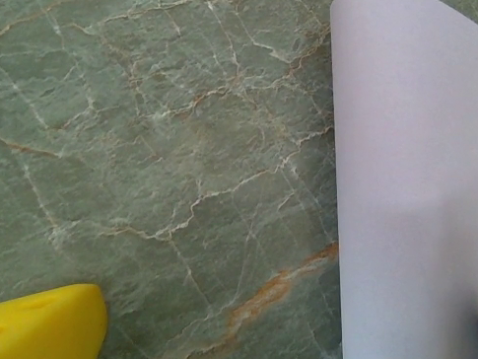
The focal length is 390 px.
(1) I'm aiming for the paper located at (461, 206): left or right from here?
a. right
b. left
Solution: a.
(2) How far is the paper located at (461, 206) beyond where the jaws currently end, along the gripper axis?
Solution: 1.7 cm.
